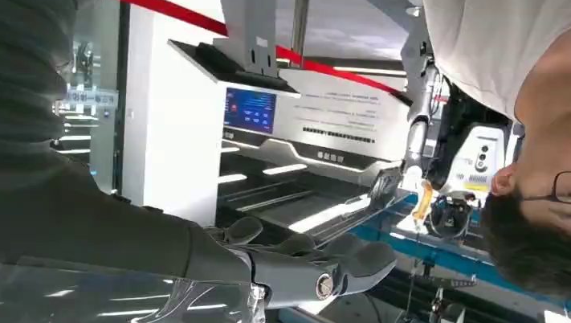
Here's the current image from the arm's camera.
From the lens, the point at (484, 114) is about 6 ft away.
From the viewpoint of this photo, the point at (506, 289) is 11 ft away.
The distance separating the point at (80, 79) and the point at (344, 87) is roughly 17 ft.
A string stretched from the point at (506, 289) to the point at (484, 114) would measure 9 ft.
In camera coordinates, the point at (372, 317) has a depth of 10 ft.
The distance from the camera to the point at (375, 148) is 23 ft.
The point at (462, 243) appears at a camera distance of 13 ft.
